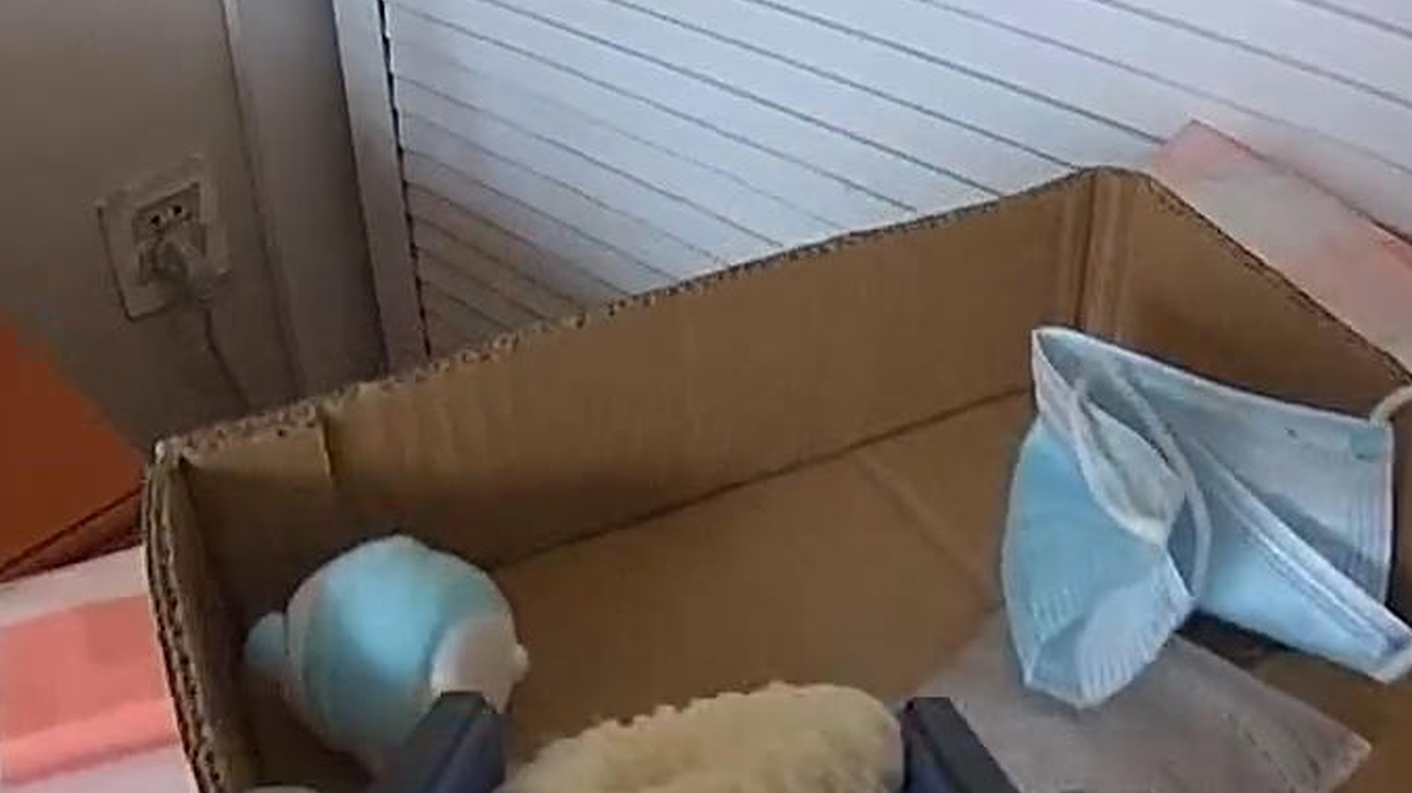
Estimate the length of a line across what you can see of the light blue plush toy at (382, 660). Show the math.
True size ≈ 4.8 cm
Edges: (307, 727), (485, 572)
Size in pixels = √((485 - 307)² + (727 - 572)²) = 236 px
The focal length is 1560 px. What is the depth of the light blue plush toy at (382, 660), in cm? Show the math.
Depth = focal length × true size / size in pixels = 1560 × 4.8 / 236 = 31.7 cm
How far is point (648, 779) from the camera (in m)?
0.14
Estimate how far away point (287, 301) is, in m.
1.06
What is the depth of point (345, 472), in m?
0.34
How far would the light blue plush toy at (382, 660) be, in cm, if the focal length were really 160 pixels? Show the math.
Depth = focal length × true size / size in pixels = 160 × 4.8 / 236 = 3.3 cm
